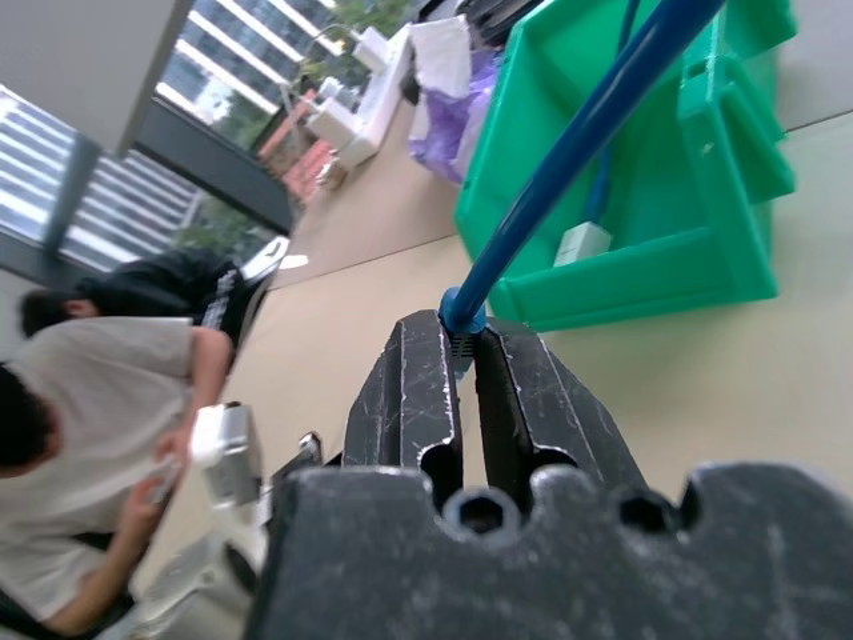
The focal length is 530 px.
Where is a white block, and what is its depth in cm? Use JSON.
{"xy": [583, 242], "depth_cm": 26.2}
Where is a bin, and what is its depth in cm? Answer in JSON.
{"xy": [628, 287], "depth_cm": 21.6}
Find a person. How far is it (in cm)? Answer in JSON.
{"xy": [80, 399], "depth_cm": 92.0}
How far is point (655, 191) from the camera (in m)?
0.269
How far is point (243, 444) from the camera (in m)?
0.256
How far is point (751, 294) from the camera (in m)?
0.188
